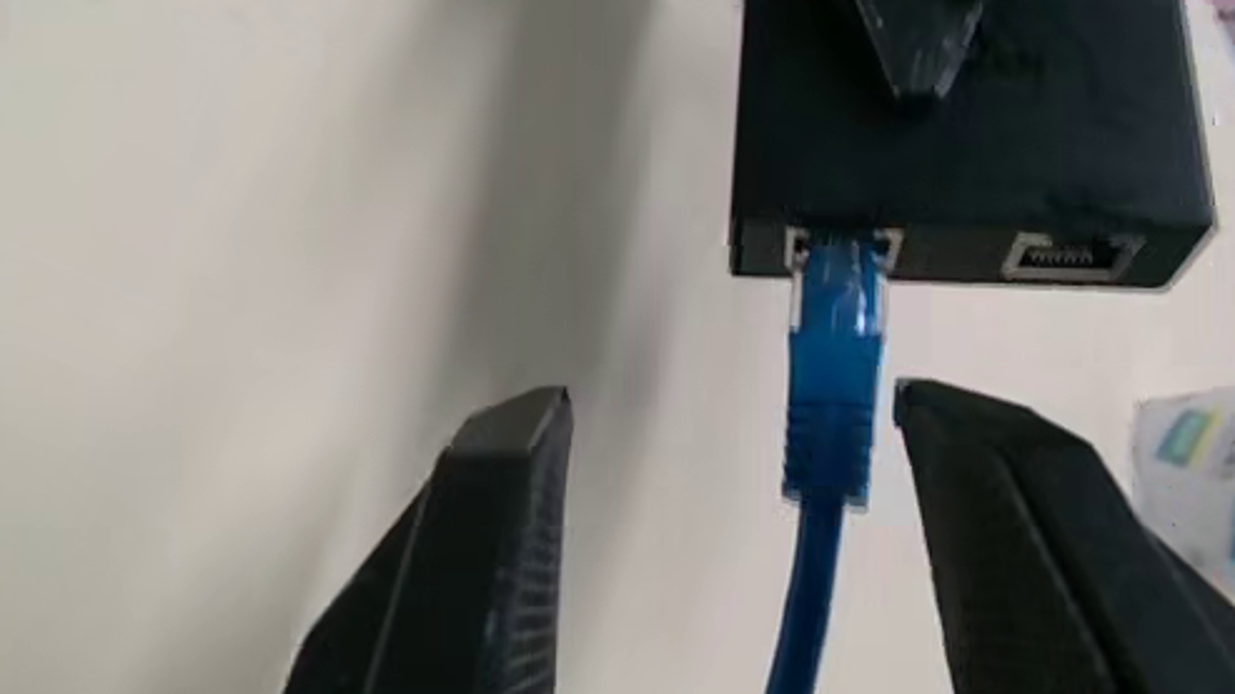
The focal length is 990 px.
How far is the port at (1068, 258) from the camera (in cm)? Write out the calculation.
Actual span ≈ 1.5 cm
Opposite edges: (1008, 257), (1131, 261)
Apparent span = √((1131 - 1008)² + (261 - 257)²) = 123 px
Distance = focal length · actual span / apparent span = 990 · 1.5 / 123 = 12.1 cm
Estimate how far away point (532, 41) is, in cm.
22.3
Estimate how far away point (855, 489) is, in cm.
10.9
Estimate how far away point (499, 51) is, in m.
0.215
